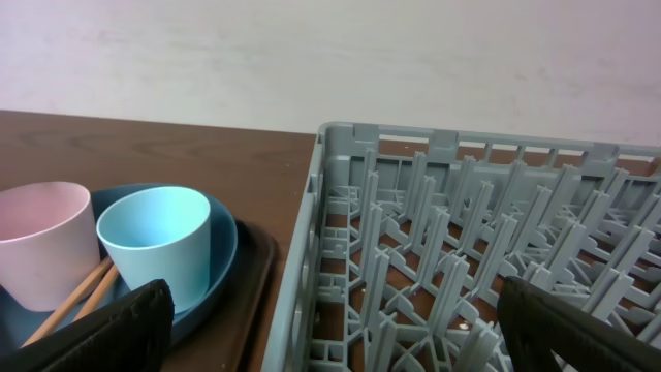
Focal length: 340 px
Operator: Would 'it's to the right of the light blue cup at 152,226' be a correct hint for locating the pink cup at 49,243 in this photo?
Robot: no
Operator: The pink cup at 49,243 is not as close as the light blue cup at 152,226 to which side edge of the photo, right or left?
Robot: right
